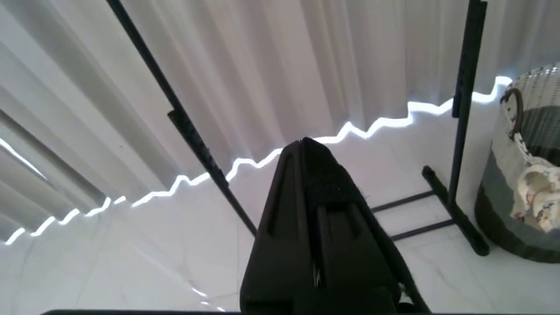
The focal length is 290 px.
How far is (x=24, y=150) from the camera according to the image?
4.501ft

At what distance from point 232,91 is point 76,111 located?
698mm

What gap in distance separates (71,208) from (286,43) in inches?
61.45

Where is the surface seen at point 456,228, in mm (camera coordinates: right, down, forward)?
(647, 256, 1022)

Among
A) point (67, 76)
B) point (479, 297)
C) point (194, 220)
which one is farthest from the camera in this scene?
point (194, 220)

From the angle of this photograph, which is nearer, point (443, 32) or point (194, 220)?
point (443, 32)

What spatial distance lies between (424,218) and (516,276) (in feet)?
1.01

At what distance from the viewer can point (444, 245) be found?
3.271ft

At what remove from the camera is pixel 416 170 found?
4.108ft

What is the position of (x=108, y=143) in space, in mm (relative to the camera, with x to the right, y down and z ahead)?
(-822, -69, 1389)

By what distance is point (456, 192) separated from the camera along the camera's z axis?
101.7 cm

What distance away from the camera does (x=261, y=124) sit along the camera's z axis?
1406 millimetres

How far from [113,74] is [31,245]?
1.19 metres

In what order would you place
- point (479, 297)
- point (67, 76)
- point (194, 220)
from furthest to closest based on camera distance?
point (194, 220), point (67, 76), point (479, 297)

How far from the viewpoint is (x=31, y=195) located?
157.3 cm

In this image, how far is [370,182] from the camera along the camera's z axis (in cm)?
127.7

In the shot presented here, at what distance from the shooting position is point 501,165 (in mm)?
756

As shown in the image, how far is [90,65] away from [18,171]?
0.79 meters

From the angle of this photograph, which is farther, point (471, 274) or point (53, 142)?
point (53, 142)

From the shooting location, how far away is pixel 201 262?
1.23 m

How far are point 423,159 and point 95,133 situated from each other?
5.000ft

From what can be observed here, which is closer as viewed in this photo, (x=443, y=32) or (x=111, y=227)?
(x=443, y=32)

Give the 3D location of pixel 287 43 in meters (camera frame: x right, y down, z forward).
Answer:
(0.042, -0.467, 1.159)
